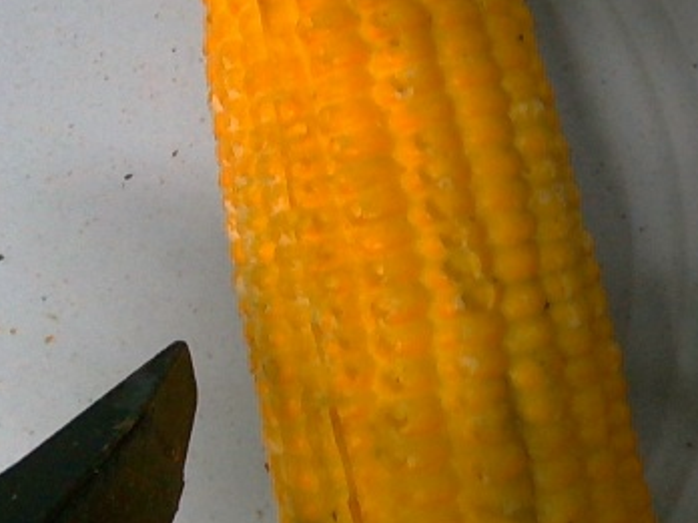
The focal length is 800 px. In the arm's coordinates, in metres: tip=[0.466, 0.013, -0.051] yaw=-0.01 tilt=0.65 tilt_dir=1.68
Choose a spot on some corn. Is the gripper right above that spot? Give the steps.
Corn: at (422, 215)
Going straight down, the gripper lands at: (503, 363)
Gap right in the image ~ -0.009 m
Gap up in the image ~ 0.018 m
Image right, in the arm's axes = (cos(yaw), sin(yaw)) = (cos(-0.01), sin(-0.01)) = (1.000, -0.010)
Image up, in the arm's axes = (-sin(yaw), cos(yaw)) = (0.010, 1.000)
Move = gap right * image right + gap up * image up = -0.009 * (1.000, -0.010) + 0.018 * (0.010, 1.000) = (-0.009, 0.018) m
New position = tip + move = (0.466, 0.013) + (-0.009, 0.018) = (0.457, 0.031) m
Length of the move = sqrt((-0.009)**2 + 0.018**2) = 0.02012 m
Lined up (within 0.02 m)? 0.02012 >= 0.02, so no
